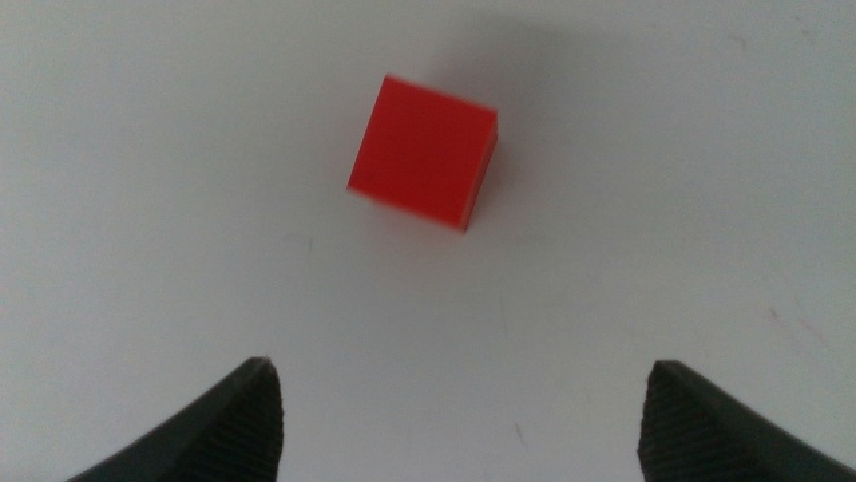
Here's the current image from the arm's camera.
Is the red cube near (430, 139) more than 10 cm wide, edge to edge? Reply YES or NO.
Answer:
NO
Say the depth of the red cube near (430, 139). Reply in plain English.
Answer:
Relative to the camera, the red cube near (430, 139) sits at a depth of 0.254 m.
